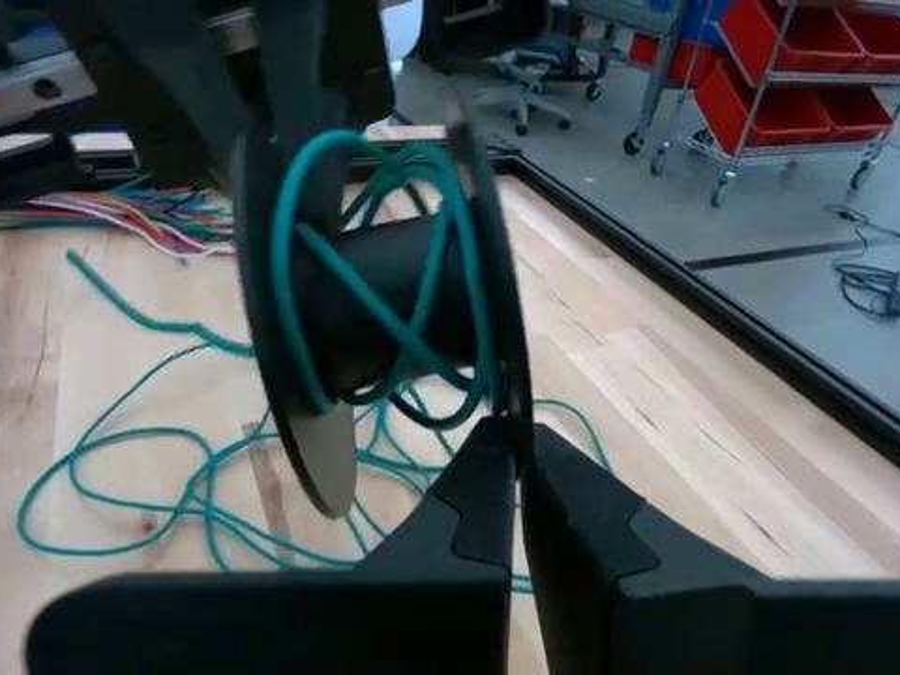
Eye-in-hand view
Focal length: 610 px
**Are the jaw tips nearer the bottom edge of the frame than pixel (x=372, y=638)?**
No.

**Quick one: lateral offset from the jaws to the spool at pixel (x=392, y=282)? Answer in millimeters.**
It comes to 23mm left.

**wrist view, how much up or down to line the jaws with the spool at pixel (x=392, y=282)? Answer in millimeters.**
Approximately 26mm up.

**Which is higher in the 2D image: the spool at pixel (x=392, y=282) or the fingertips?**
In the 2D image, the spool at pixel (x=392, y=282) appears higher than the fingertips.

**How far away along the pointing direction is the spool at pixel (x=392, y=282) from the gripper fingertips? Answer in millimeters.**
13mm ahead.

